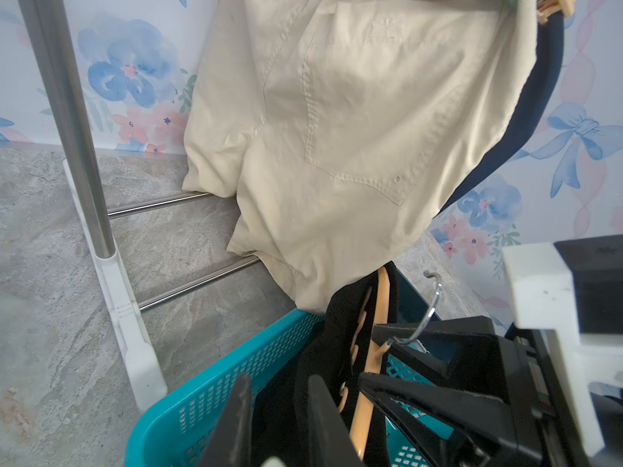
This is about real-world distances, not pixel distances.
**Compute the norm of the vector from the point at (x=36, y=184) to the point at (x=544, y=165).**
1.022 metres

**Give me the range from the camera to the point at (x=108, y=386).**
0.286 metres

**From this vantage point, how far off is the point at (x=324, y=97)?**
0.276 metres

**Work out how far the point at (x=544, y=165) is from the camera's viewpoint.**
0.667 metres

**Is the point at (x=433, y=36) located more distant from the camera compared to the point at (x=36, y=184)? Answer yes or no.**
no

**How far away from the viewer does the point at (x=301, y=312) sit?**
0.343 metres

